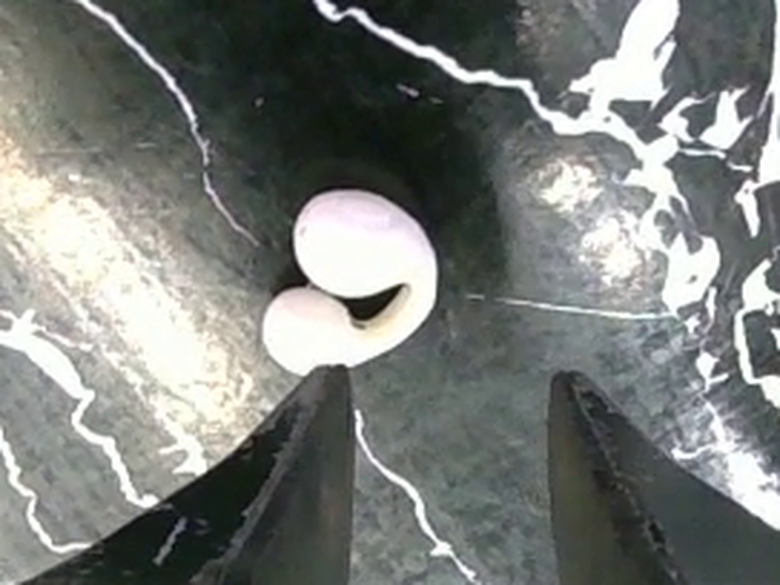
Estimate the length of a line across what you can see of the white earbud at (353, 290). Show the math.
Physical size ≈ 1.9 cm
Opposite edges: (306, 274), (425, 315)
Apparent size = √((425 − 306)² + (315 − 274)²) = 126 px
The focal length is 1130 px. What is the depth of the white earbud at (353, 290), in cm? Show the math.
Depth = focal length × physical size / apparent size = 1130 × 1.9 / 126 = 17.0 cm
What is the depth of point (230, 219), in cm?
16.2
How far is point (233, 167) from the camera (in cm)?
15.9
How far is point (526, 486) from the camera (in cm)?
18.6
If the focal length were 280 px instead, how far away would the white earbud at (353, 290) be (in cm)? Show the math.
Depth = focal length × physical size / apparent size = 280 × 1.9 / 126 = 4.2 cm
